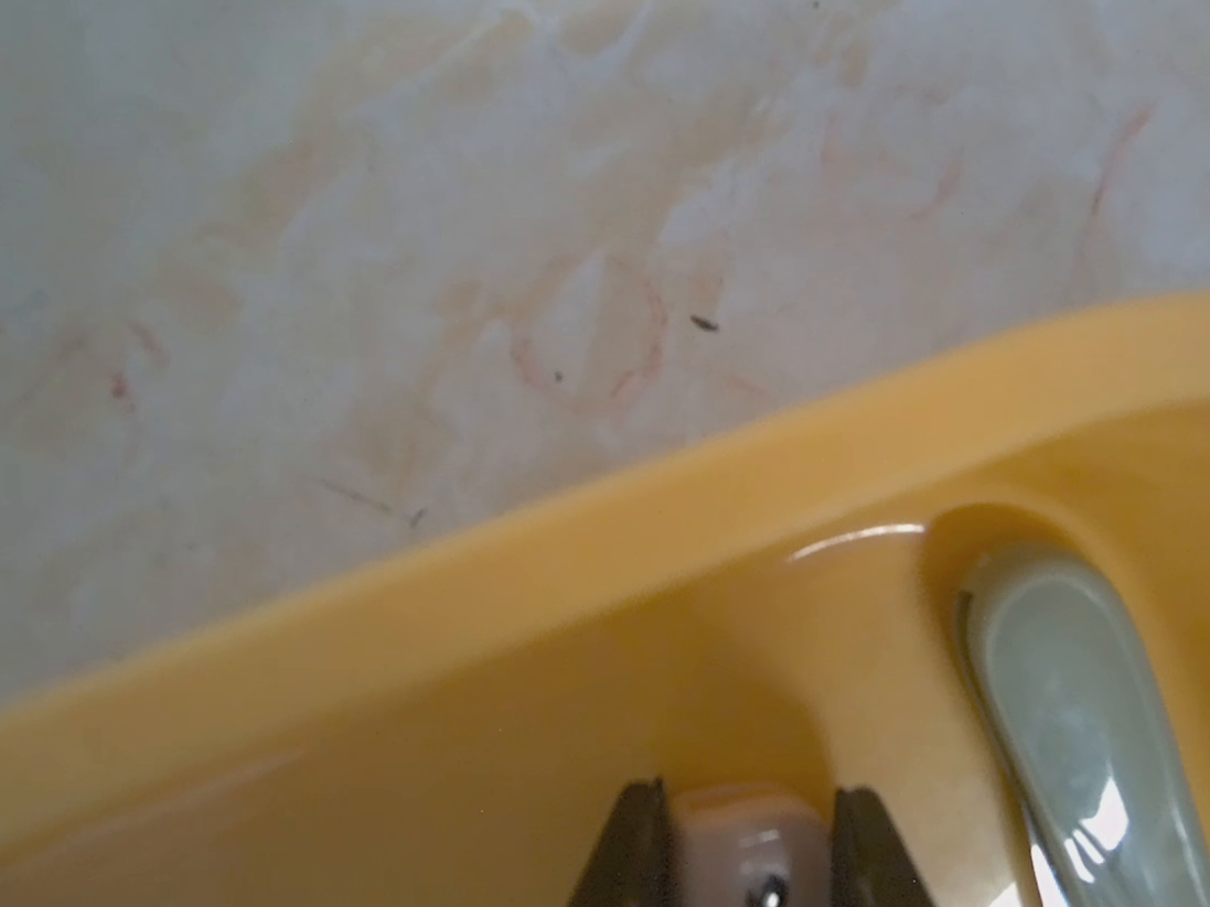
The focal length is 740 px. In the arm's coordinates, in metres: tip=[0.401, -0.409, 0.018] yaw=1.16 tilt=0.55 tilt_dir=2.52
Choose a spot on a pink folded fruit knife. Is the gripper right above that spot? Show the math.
Pink folded fruit knife: at (749, 852)
Going straight down, the gripper lands at: (715, 787)
Error right in the picture ≈ 0.001 m
Error up in the picture ≈ 0.002 m
Picture right, in the arm's axes = (cos(yaw), sin(yaw)) = (cos(1.16), sin(1.16)) = (0.399, 0.917)
Picture up, in the arm's axes = (-sin(yaw), cos(yaw)) = (-0.917, 0.399)
Move = error right * picture right + error up * picture up = 0.001 * (0.399, 0.917) + 0.002 * (-0.917, 0.399) = (-0.001, 0.002) m
Goal = tip + move = (0.401, -0.409) + (-0.001, 0.002) = (0.400, -0.407) m
Distance to move = sqrt((-0.001)^2 + 0.002^2) = 0.002 m
Lined up (within 0.02 m)? 0.002 < 0.02, so yes
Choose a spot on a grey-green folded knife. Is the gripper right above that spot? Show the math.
Grey-green folded knife: at (1085, 764)
Going straight down, the gripper lands at: (715, 787)
Error right in the picture ≈ 0.039 m
Error up in the picture ≈ 0.007 m
Picture right, in the arm's axes = (cos(yaw), sin(yaw)) = (cos(1.16), sin(1.16)) = (0.399, 0.917)
Picture up, in the arm's axes = (-sin(yaw), cos(yaw)) = (-0.917, 0.399)
Move = error right * picture right + error up * picture up = 0.039 * (0.399, 0.917) + 0.007 * (-0.917, 0.399) = (0.009, 0.039) m
Goal = tip + move = (0.401, -0.409) + (0.009, 0.039) = (0.410, -0.370) m
Distance to move = sqrt(0.009^2 + 0.039^2) = 0.040 m
Lined up (within 0.02 m)? 0.040 >= 0.02, so no
